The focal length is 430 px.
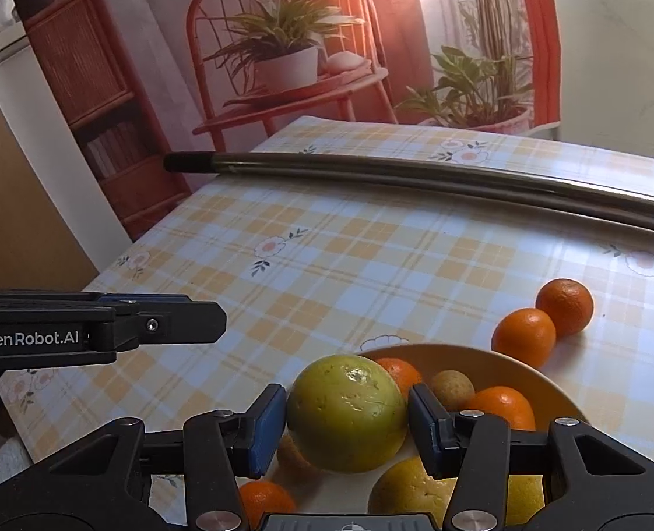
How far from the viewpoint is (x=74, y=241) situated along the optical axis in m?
1.105

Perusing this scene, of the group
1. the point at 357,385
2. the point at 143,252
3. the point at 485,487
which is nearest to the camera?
the point at 485,487

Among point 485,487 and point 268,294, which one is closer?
point 485,487

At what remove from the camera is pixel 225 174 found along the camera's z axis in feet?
1.862

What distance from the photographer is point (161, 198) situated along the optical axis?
1012mm

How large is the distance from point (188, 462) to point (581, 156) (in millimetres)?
464

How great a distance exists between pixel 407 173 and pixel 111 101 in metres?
0.776

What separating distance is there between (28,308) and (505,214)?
344 mm

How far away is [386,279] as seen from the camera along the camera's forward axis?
1.076ft

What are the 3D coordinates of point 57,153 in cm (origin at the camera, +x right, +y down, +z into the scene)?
(-68.6, -29.5, 93.4)

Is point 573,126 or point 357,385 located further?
point 573,126

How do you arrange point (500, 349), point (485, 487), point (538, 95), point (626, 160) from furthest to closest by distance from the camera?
point (538, 95) → point (626, 160) → point (500, 349) → point (485, 487)

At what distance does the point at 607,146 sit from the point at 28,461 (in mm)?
1555

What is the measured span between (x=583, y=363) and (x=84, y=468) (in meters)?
0.253

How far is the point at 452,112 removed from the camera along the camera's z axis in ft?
3.337

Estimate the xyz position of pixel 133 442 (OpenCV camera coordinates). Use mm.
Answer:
(-40, 35, 77)

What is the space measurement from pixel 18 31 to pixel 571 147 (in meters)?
1.249

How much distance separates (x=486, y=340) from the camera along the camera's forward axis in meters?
0.259

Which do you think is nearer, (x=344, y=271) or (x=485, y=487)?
(x=485, y=487)

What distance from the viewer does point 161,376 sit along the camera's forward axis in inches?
12.23

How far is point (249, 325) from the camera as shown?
33.0 centimetres

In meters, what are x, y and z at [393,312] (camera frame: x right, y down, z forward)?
(0.046, 0.032, 0.300)

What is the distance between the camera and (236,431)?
0.097m
